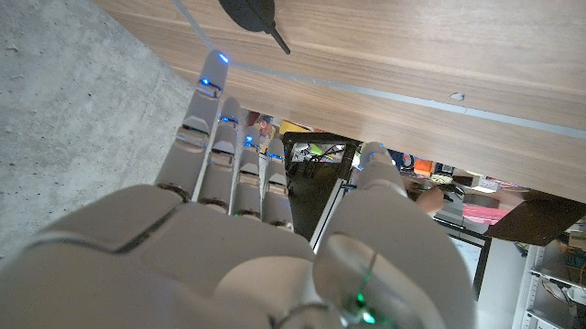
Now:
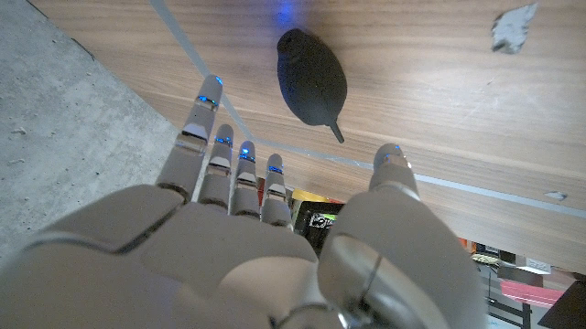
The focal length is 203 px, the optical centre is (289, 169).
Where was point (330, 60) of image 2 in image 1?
out of view
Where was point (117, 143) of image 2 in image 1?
[102, 66]
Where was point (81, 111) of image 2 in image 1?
[61, 32]
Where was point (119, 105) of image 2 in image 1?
[96, 27]
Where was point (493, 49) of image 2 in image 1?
out of view
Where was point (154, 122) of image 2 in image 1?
[133, 48]
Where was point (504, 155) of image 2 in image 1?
[412, 58]
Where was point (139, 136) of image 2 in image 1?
[121, 61]
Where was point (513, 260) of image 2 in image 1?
[470, 183]
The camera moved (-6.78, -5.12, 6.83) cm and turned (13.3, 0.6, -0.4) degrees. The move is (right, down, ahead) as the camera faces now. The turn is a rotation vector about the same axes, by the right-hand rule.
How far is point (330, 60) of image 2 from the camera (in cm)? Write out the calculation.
Match in image 1: out of view, so can't triangulate
Depth ≈ 15.2 cm
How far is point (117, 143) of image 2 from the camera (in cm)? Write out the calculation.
Match in image 1: (102, 66)
Lens distortion: small, but non-square pixels can throw off triangulation
Depth ≈ 37.6 cm
